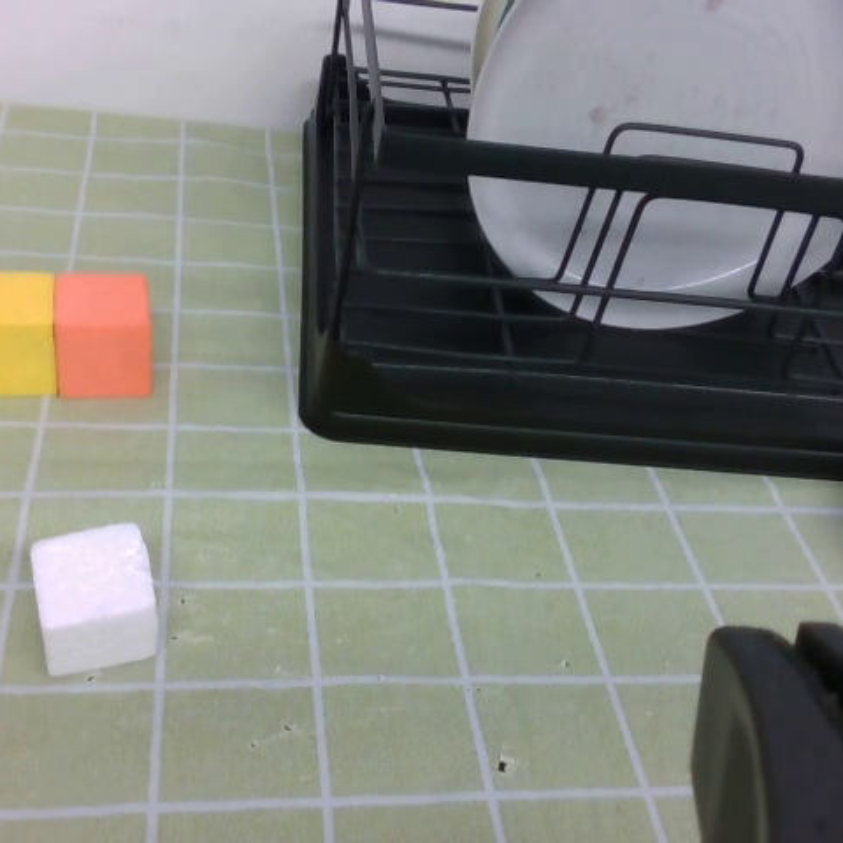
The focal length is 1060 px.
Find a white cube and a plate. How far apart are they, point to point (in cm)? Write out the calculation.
White cube: pixel (93, 589), depth ≈ 33.6 cm
Plate: pixel (821, 74), depth ≈ 47.3 cm
Gap across the image ≈ 35.4 cm
Depth gap = 47.3 − 33.6 = 13.7 cm
Total distance = √(gap across the image² + depth gap²) = √(35.4² + 13.7²) = 38.0 cm
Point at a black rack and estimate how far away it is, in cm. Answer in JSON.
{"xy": [431, 350], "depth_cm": 44.2}
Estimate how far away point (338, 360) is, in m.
0.436
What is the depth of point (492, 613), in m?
0.387
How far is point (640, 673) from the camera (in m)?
0.375
